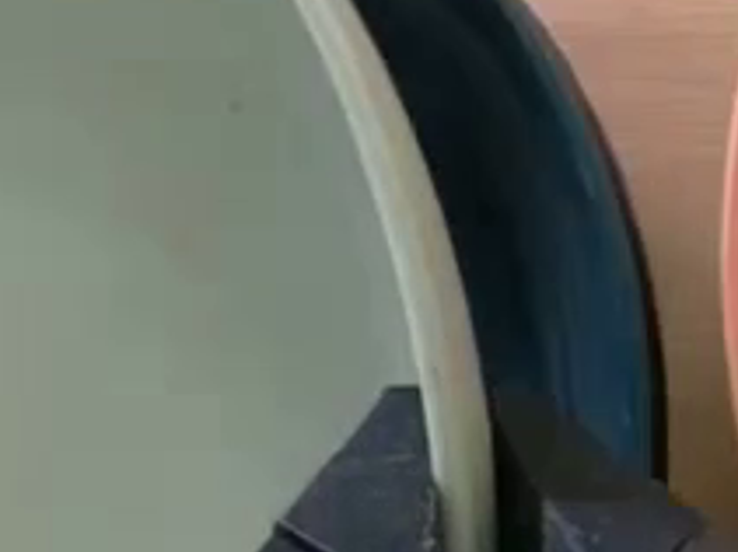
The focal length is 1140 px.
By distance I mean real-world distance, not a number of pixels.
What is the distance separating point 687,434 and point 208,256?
75 mm

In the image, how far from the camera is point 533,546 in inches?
3.20

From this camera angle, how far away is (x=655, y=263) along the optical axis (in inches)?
6.75

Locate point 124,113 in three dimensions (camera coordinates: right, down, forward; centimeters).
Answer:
(-3.2, -2.1, 14.6)

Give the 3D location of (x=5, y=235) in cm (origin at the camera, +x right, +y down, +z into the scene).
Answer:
(-5.4, -0.6, 16.7)

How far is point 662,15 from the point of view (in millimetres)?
177

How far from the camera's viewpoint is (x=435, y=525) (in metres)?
0.077

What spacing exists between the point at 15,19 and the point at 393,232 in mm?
88

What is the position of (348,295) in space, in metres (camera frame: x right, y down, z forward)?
(-0.002, 0.002, 0.123)

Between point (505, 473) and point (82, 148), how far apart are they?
0.290 feet

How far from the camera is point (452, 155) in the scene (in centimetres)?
16.2

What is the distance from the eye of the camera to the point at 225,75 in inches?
5.10

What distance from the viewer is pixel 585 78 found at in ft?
0.595

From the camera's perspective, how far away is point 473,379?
9.0cm

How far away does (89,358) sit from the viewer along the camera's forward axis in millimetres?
159
